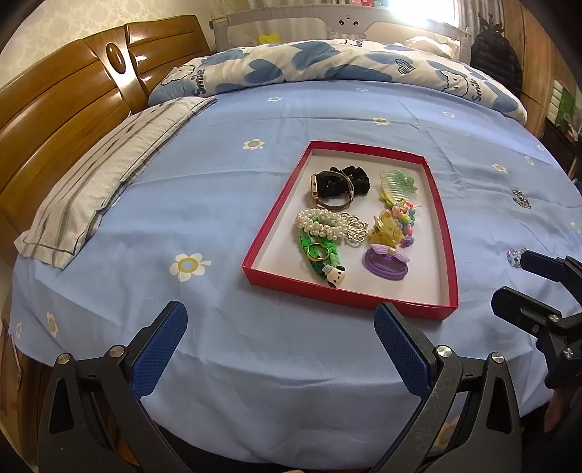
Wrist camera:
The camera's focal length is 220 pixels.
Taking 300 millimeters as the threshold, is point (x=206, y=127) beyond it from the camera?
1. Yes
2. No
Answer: 1.
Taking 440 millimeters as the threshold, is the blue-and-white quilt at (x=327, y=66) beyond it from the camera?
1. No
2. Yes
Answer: 2.
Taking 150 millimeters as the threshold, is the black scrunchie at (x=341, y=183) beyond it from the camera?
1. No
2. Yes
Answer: 2.
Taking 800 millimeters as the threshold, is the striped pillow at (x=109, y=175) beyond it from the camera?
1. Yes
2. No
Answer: 2.
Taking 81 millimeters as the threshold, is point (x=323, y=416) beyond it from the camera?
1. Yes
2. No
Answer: 1.
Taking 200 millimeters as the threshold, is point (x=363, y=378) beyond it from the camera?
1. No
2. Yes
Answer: 1.
